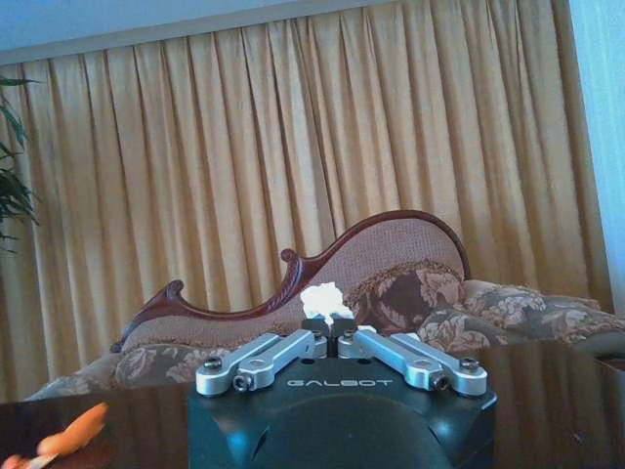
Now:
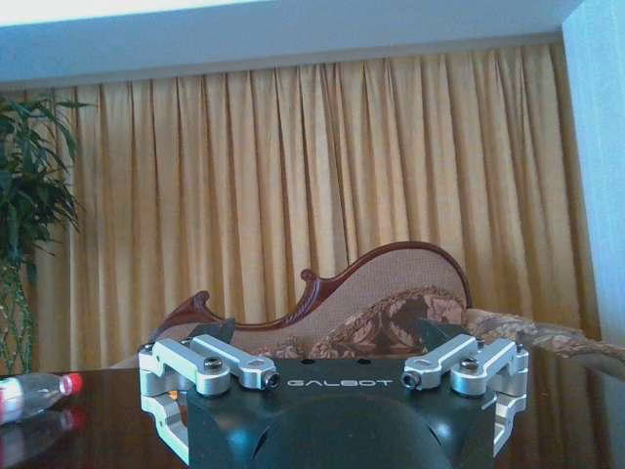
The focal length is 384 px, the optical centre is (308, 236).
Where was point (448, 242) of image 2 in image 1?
[442, 208]
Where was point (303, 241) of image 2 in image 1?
[285, 218]
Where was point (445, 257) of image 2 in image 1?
[439, 225]
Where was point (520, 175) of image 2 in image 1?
[518, 129]
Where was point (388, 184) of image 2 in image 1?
[374, 149]
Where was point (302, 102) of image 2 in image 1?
[273, 63]
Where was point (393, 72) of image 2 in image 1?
[372, 23]
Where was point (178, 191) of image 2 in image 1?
[146, 173]
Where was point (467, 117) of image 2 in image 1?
[457, 69]
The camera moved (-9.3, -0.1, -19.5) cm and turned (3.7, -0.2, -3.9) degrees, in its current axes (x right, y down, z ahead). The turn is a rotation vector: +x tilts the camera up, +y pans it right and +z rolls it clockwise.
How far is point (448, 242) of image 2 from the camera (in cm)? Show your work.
Match in image 1: (442, 208)
Lens distortion: small
Corrected for the turn = (442, 208) rotated by (-3.7, 0.2, 3.9) degrees = (444, 242)
Shift in x = 444 - 448 = -4 px, too small to triangulate
Depth by eye ≈ 248.7 cm
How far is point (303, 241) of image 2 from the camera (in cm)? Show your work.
Match in image 1: (285, 218)
Lens distortion: small
Corrected for the turn = (285, 218) rotated by (-3.7, 0.2, 3.9) degrees = (287, 241)
Shift in x = 287 - 303 = -16 px
Pixels from centre = 287 - 308 = -21 px
Depth = (focal length * move right - pixels from centre * move ahead) / shift = (384 * (-9.3) - (-21) * (-19.5)) / (-16) = (-3571.2 - 409.5) / (-16) = -3980.7 / (-16) = 248.8 cm
